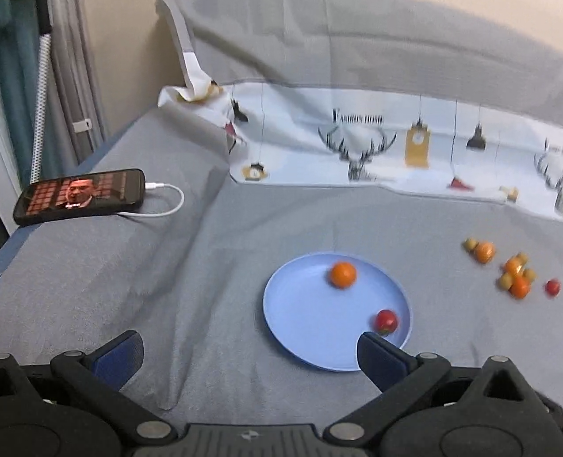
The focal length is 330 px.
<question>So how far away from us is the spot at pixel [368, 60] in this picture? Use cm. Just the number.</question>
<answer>66.2</answer>
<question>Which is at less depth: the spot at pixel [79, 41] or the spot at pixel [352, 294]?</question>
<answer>spot at pixel [352, 294]</answer>
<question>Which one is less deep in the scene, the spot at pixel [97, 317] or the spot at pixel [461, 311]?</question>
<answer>spot at pixel [97, 317]</answer>
